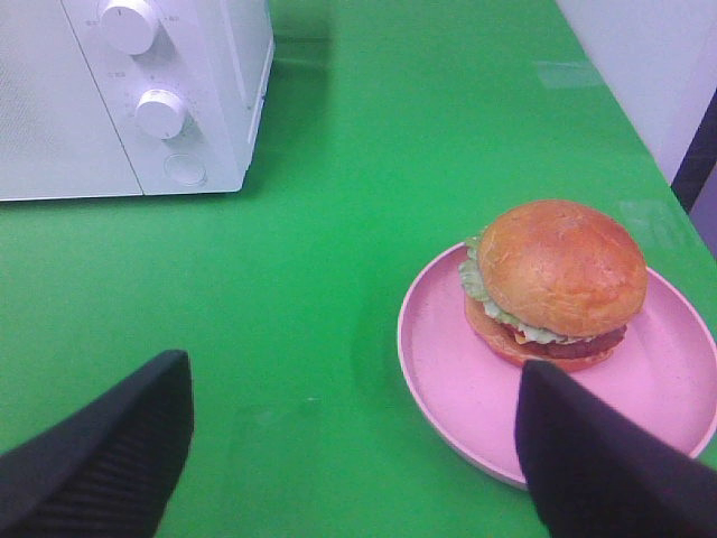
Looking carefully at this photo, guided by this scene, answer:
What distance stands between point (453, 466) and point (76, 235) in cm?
37.6

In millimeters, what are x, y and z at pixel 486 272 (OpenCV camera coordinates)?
(82, 16, 361)

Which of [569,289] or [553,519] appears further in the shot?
[569,289]

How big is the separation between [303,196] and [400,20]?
1.199 feet

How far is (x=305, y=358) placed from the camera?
40.6 centimetres

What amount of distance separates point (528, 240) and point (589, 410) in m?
0.256

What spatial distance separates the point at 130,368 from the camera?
407 millimetres

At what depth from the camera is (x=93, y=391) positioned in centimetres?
39.5

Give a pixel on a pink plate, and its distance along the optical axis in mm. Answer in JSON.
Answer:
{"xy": [448, 377], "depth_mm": 387}

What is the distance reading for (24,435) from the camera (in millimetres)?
376

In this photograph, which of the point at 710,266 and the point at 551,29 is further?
the point at 551,29

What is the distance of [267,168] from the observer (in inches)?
21.86

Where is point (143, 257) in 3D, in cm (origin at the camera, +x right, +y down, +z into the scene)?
(-18.4, 0.8, 48.2)

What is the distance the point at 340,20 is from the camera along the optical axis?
768mm

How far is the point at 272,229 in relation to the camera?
49.8 cm

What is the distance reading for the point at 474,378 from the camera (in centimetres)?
38.6

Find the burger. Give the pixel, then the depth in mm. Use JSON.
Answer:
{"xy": [558, 281], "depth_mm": 324}

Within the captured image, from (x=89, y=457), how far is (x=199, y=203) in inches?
18.50
